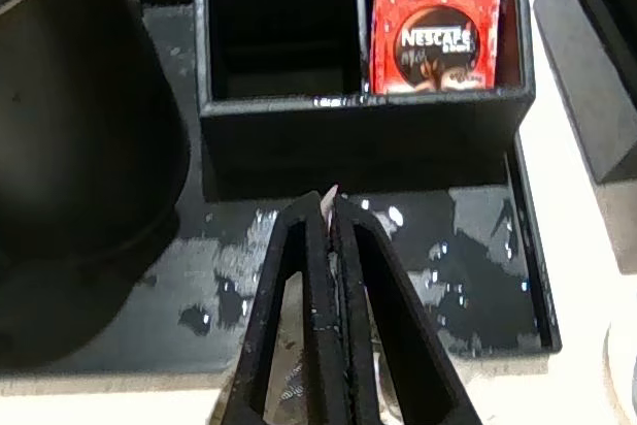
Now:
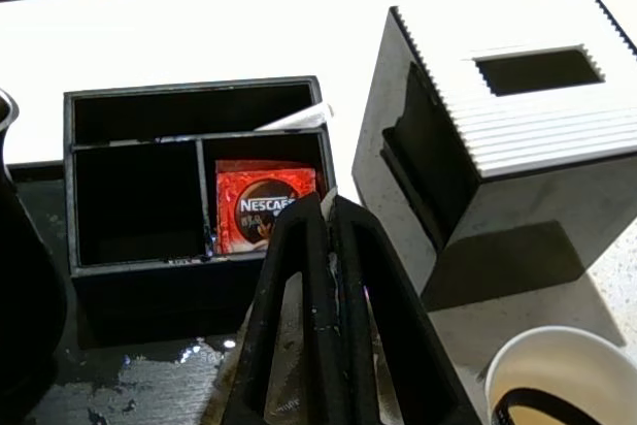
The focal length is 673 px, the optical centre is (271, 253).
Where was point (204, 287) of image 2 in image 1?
[353, 136]
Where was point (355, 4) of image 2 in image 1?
out of view
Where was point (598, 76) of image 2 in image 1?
out of view
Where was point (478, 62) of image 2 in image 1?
out of view
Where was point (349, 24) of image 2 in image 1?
out of view
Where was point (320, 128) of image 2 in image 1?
out of view
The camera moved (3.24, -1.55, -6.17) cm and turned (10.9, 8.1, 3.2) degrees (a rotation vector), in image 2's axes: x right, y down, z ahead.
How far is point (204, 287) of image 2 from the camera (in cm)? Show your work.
Match in image 1: (353, 136)
Lens distortion: small
With the camera's turn undone = (353, 136) rotated by (-10.9, -8.1, -3.2) degrees = (254, 264)
Shift in x = 254 - 204 = 50 px
Pixels from centre = 254 - 271 = -17 px
Depth = (focal length × move right - pixels from centre × move ahead) / shift = (673 × 3.24 - (-17) × (-6.17)) / 50 = (2180.52 - 104.89) / 50 = 2075.63 / 50 = 41.5 cm
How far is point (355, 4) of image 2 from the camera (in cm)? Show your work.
Match in image 1: out of view, so can't triangulate
Estimated depth ≈ 61.1 cm
